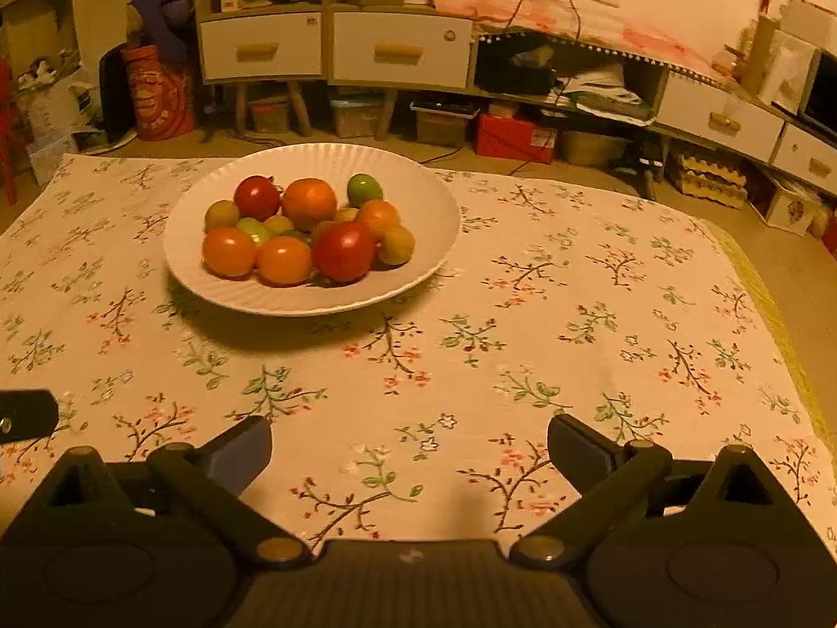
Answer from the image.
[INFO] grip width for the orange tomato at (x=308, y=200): 0.04 m
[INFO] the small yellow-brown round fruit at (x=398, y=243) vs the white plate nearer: The small yellow-brown round fruit
